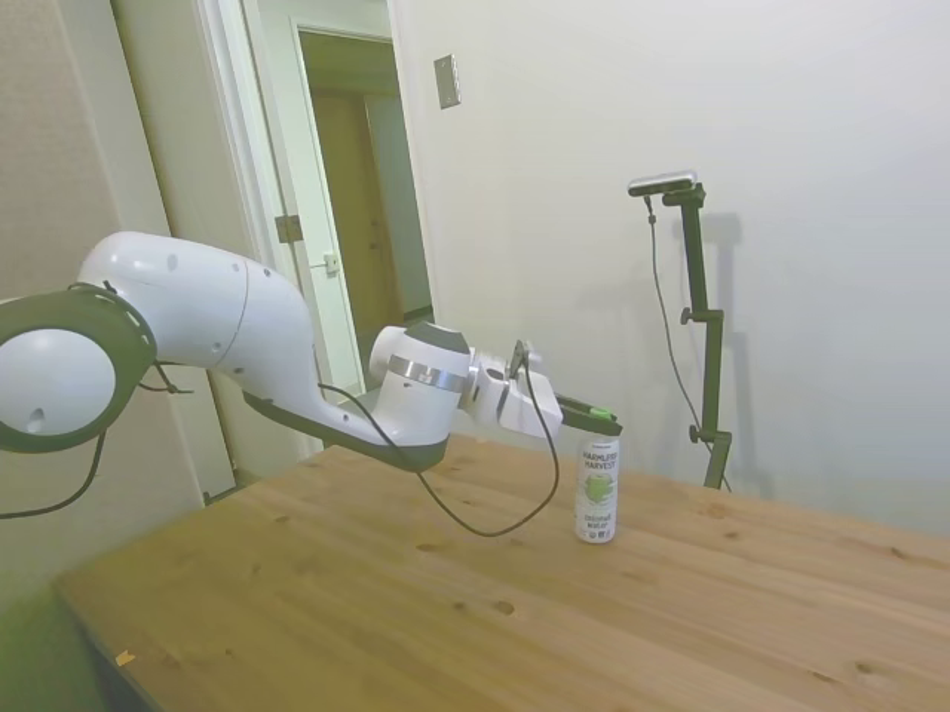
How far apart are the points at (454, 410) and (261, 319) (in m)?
0.27
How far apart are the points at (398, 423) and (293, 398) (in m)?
0.14
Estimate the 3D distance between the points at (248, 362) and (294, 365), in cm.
4.3
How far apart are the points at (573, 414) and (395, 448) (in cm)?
25.5
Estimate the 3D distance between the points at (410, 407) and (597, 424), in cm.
27.3
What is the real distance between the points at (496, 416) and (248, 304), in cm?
34.2
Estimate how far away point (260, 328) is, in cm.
52.7
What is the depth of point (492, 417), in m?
0.74
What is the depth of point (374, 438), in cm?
65.7
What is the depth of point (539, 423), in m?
0.72
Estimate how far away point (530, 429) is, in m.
0.73
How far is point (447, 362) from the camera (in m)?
0.68
